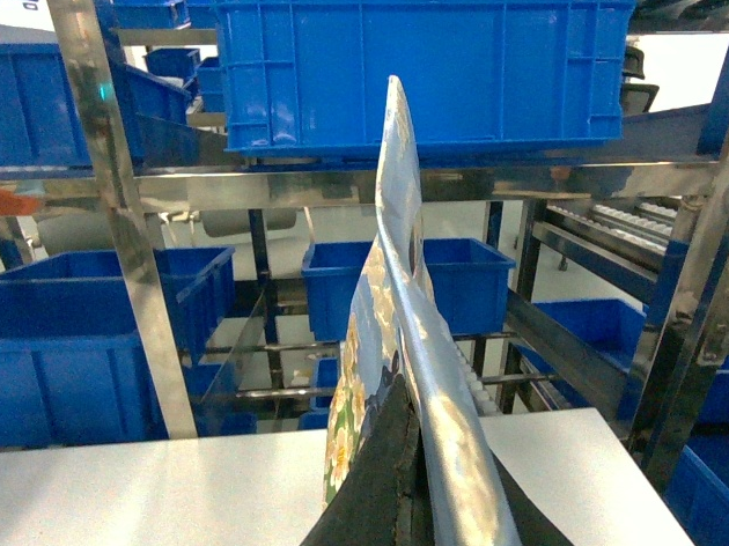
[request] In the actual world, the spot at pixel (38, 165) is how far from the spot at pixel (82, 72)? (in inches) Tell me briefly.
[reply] Estimated: 15.4 inches.
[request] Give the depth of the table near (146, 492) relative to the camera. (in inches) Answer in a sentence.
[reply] The camera is 21.2 inches from the table near (146, 492).
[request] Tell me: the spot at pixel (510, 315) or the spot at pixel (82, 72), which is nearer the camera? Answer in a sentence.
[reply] The spot at pixel (82, 72) is nearer.
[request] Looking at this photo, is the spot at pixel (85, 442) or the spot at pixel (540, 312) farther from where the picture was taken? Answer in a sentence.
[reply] That's the spot at pixel (540, 312).
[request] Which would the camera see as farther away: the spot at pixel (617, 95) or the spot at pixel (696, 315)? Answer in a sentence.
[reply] The spot at pixel (696, 315), it's more distant.
